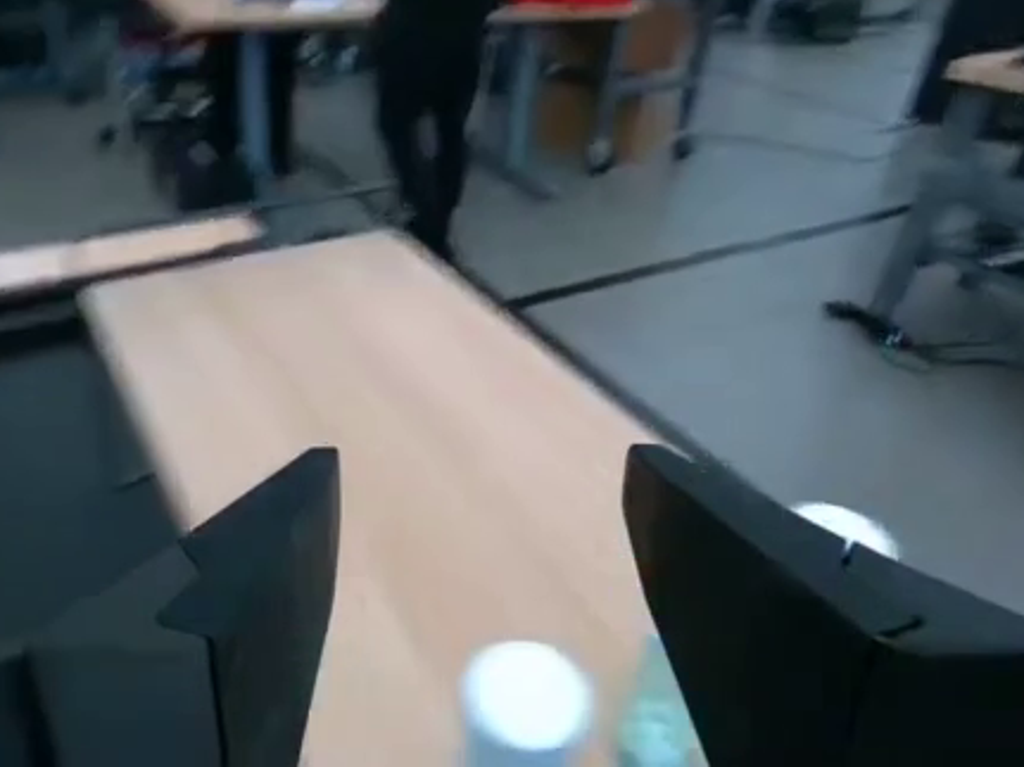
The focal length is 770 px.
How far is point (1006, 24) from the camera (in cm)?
319.7
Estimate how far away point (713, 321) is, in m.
2.451
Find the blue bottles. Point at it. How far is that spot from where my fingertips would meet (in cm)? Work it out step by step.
Where the fingertips would meet: pixel (482, 475), depth: about 10.9 cm
Blue bottles: pixel (528, 696), depth: about 16.2 cm
Ahead = object depth - fingertip depth = 16.2 - 10.9 = 5.3 cm
Right of the fingertips: about 1.5 cm
Down from the fingertips: about 5.6 cm
Distance = sqrt(ahead^2 + right^2 + down^2) = sqrt(5.3^2 + 1.5^2 + 5.6^2) = 7.9 cm
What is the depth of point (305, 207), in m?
3.020
